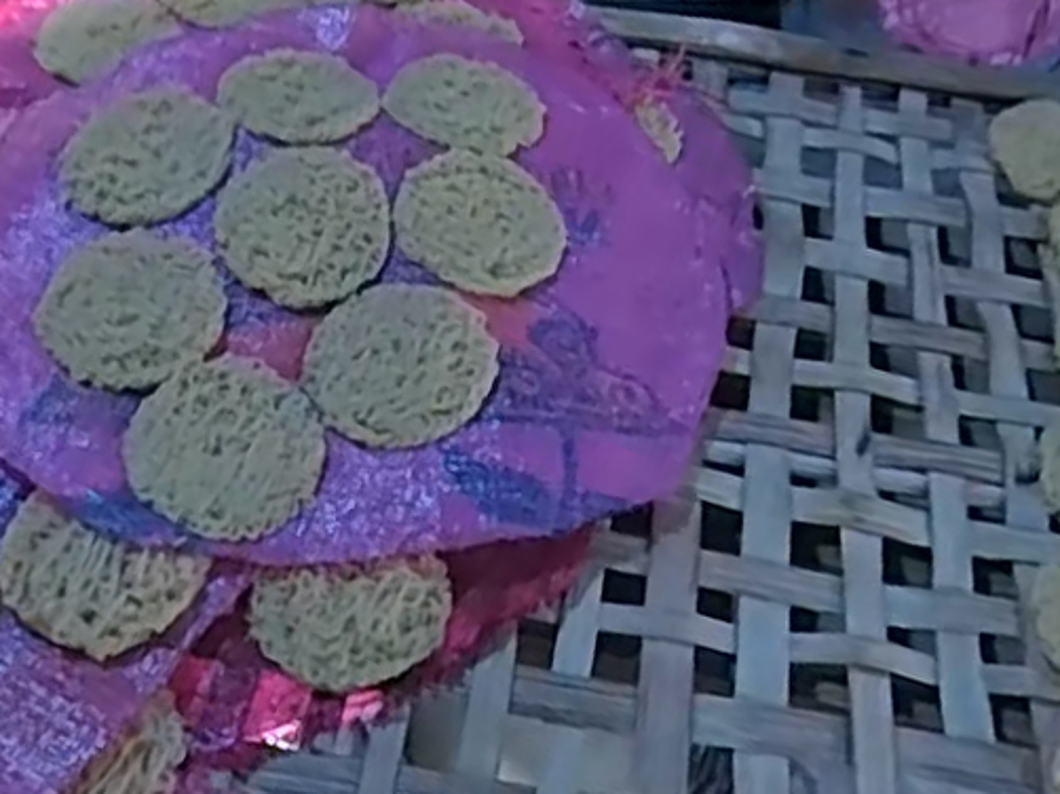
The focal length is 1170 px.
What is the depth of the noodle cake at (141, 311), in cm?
51.4
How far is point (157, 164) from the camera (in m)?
0.552
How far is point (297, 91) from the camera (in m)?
0.580
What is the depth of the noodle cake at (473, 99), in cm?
59.7
